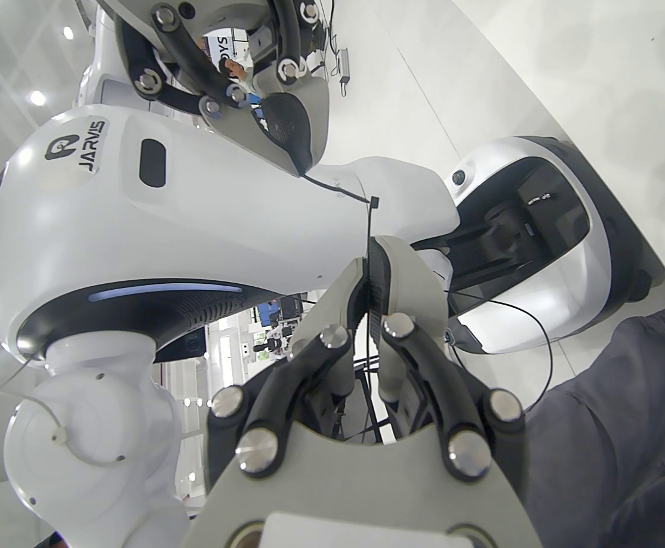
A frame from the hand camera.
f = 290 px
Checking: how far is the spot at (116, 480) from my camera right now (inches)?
Roughly 8.7 in.

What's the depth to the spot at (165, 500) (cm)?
25.1 cm, roughly.

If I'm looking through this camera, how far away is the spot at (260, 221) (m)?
About 0.344 m.

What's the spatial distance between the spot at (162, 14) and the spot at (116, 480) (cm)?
Straight line: 30.0 cm.

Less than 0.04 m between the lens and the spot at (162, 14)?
Nope.

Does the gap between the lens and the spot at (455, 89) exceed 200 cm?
Nope.

